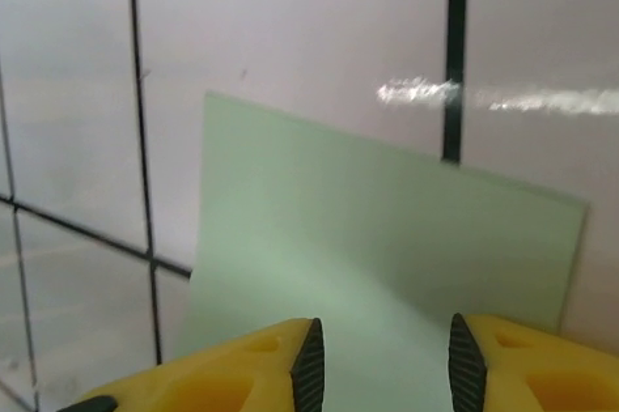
In the pointing direction, the distance still to close between the jaws and the mint-green paper sheet seen at (364,234) is 2.1 cm.
The in-plane displacement between the gripper axis and the mint-green paper sheet seen at (364,234) amounts to 0.5 cm to the left and 0.9 cm up.
